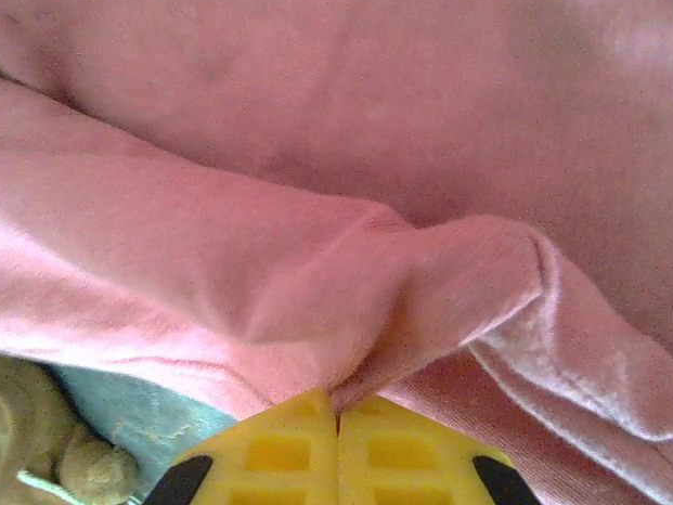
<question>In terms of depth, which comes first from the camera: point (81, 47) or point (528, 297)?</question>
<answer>Point (528, 297)</answer>
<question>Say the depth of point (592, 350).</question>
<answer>Roughly 7.9 cm</answer>
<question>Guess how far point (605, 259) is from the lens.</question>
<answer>Roughly 8.3 cm</answer>
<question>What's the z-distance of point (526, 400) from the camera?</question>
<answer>Roughly 9.2 cm</answer>
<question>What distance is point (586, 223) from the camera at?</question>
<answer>Roughly 8.2 cm</answer>
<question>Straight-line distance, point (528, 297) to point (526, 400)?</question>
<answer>Roughly 3.0 cm</answer>
